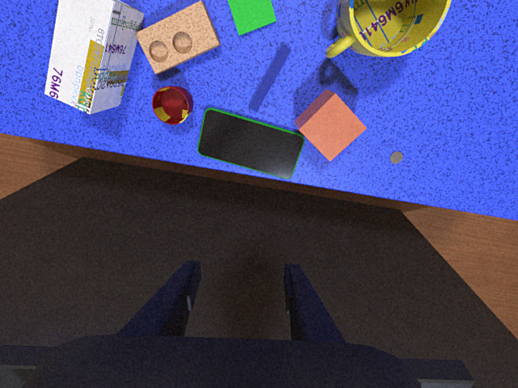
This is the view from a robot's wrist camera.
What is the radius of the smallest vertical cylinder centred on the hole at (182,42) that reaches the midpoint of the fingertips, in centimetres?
14.0
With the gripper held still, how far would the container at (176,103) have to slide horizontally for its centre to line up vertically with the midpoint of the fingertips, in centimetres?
11.9
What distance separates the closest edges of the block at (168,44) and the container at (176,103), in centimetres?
1.9
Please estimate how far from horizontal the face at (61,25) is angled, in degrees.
0
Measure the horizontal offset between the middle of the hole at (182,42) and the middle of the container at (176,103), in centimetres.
7.7
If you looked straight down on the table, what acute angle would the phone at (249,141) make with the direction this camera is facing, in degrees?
77
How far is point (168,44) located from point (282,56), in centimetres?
14.6
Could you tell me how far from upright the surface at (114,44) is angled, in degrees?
0
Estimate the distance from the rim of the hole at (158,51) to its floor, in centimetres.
1.0
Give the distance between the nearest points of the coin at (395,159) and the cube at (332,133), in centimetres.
8.1
